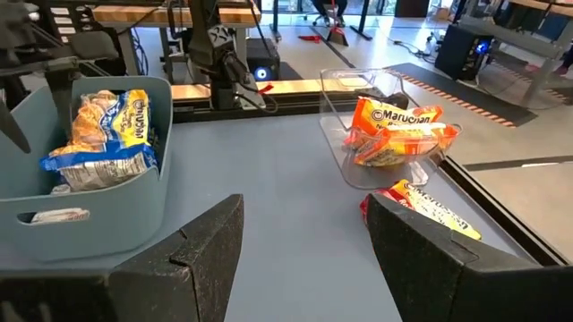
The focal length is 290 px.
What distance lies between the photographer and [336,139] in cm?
56.1

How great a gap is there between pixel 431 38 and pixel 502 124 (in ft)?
6.193

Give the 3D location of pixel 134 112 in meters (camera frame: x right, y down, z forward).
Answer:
(-0.197, -0.062, 0.383)

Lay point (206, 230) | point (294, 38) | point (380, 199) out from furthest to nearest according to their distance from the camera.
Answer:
point (294, 38) > point (380, 199) > point (206, 230)

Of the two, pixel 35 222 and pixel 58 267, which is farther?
pixel 58 267

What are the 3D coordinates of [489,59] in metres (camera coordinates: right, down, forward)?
(2.277, -1.107, 3.207)

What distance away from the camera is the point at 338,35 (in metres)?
3.779

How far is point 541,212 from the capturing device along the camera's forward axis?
5.213ft

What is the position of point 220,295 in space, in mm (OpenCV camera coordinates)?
(-17, 37, 79)

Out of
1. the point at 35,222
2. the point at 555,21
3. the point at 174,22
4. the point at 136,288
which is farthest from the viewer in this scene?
the point at 555,21

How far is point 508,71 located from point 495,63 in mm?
173

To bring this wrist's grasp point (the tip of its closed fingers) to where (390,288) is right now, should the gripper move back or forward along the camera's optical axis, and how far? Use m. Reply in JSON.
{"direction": "back", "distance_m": 0.020}

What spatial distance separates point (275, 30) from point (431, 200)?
398.9 centimetres

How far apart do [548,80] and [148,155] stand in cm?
387.2

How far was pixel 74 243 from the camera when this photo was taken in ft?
1.002

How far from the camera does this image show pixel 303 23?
443.7 centimetres

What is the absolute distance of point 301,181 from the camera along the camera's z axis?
1.539 ft

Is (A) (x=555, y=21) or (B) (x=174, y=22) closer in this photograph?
(B) (x=174, y=22)

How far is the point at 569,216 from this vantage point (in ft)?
5.174

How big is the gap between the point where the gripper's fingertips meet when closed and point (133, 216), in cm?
26.9

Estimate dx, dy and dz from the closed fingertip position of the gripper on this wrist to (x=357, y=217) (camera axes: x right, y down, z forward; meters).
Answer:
(0.094, 0.065, 0.306)

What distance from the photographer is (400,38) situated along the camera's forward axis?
13.166 feet

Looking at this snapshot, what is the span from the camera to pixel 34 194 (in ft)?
1.159

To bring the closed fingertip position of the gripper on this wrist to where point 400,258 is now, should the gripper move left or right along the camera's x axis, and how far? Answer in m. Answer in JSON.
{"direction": "right", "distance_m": 0.022}

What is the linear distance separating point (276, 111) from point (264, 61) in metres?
1.439

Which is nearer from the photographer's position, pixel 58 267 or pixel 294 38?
pixel 58 267

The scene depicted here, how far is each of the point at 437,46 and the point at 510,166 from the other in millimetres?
2321
